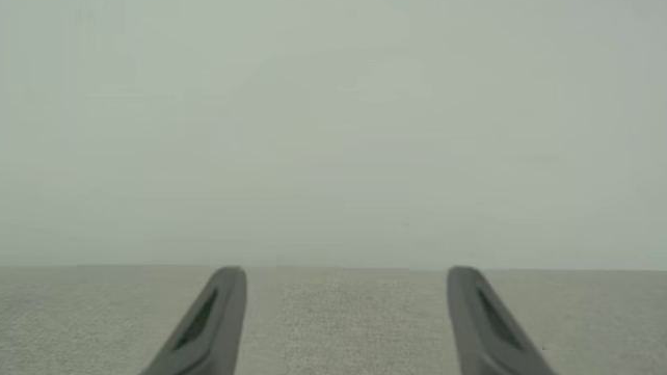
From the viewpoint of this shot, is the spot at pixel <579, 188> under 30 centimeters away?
nope

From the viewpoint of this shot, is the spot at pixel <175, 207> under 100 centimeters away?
yep

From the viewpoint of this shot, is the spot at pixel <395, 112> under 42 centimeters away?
nope

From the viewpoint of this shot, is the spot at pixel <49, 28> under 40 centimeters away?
nope

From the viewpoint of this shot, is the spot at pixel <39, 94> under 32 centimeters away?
nope

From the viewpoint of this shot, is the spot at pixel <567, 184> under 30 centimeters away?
nope

